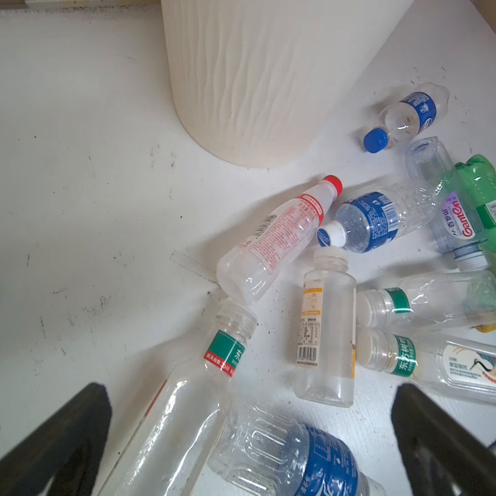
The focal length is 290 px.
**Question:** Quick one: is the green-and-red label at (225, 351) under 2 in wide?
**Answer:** Yep.

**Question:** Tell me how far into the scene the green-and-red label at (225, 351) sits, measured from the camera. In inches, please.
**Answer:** 10.5 in.

